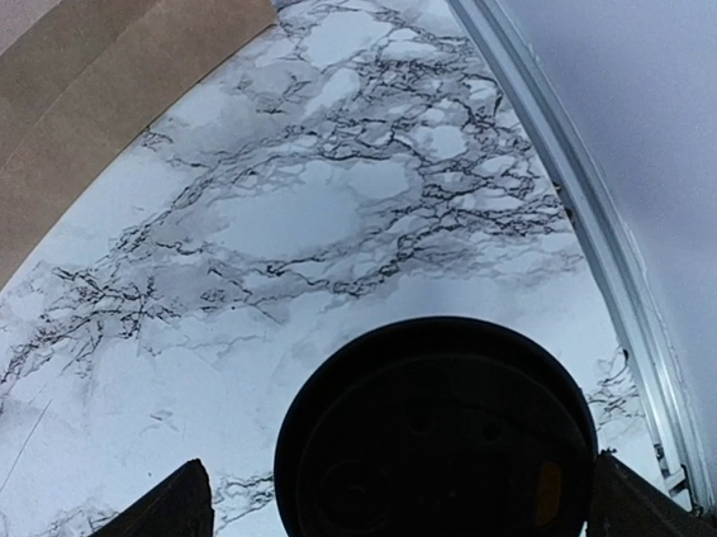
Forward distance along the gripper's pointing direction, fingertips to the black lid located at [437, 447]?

0.012m.

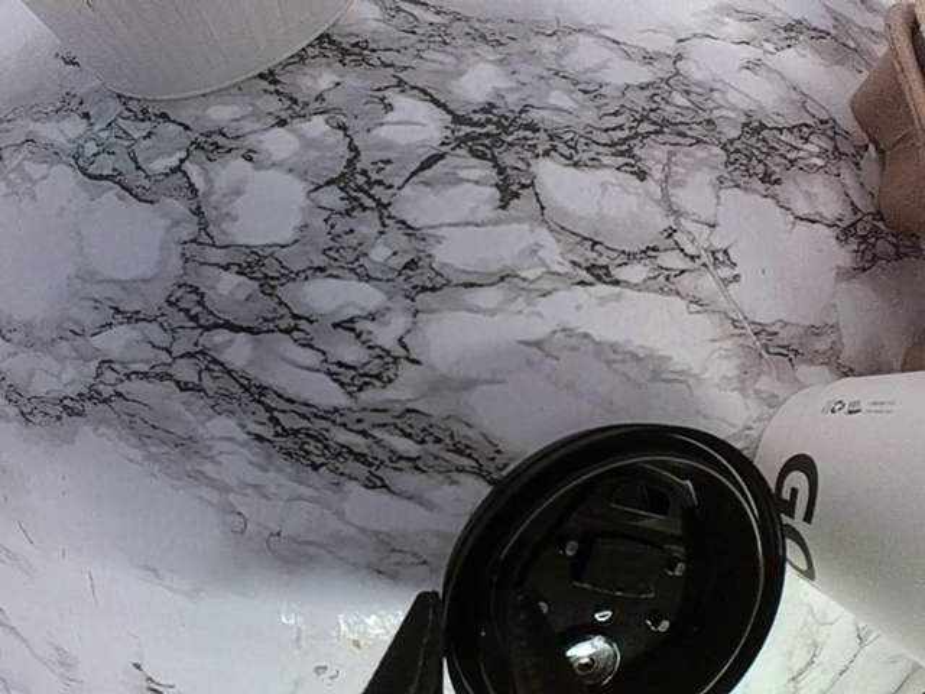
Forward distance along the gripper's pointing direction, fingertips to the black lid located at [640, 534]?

0.024m.

